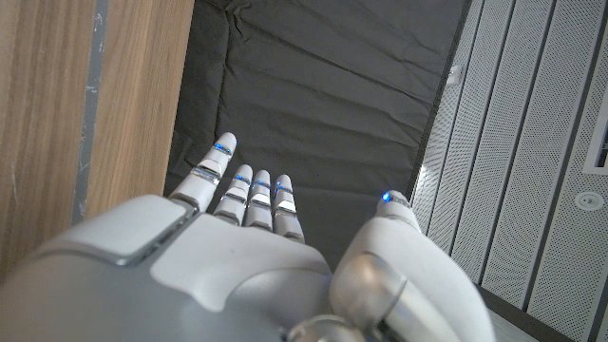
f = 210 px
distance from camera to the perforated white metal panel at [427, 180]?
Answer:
The perforated white metal panel at [427, 180] sits about 63.6 in away.
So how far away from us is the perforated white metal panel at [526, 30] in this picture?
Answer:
Looks like 45.7 in.
